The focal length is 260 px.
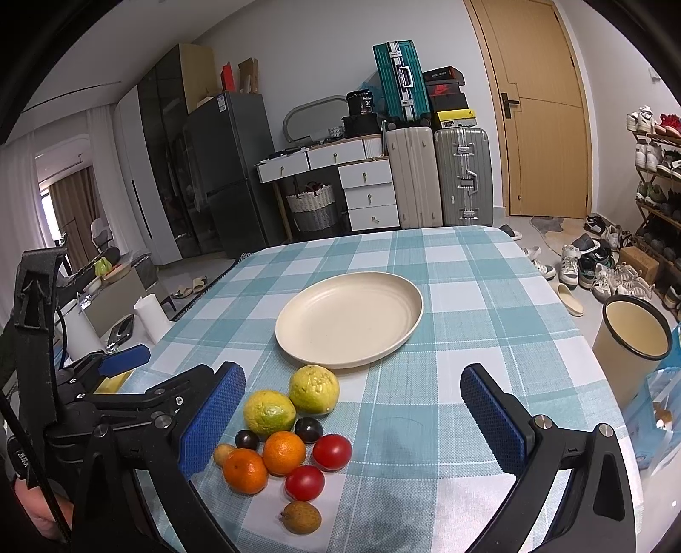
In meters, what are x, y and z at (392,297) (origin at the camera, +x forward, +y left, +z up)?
(0.379, -0.059, -0.005)

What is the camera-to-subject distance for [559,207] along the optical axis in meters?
1.76

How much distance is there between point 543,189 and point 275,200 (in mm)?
2394

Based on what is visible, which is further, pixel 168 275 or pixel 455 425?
pixel 168 275

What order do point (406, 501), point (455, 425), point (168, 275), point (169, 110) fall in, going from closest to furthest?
point (406, 501) < point (455, 425) < point (169, 110) < point (168, 275)

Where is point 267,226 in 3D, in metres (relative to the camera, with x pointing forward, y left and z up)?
(2.051, 0.708, 0.563)

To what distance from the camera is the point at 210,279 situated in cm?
198.3

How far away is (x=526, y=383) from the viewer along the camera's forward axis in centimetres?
21.2

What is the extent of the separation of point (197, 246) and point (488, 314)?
9.622 ft

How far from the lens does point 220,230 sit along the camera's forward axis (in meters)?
2.12

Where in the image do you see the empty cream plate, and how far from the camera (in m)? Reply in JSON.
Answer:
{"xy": [349, 326], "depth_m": 0.349}

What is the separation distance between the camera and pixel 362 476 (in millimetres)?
177

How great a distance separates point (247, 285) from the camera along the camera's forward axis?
0.54m

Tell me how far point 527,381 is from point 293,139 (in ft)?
7.83

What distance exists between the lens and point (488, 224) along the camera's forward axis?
1566 millimetres

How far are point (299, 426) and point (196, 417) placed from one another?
0.525ft

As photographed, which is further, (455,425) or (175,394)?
(455,425)

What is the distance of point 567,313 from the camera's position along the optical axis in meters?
0.27
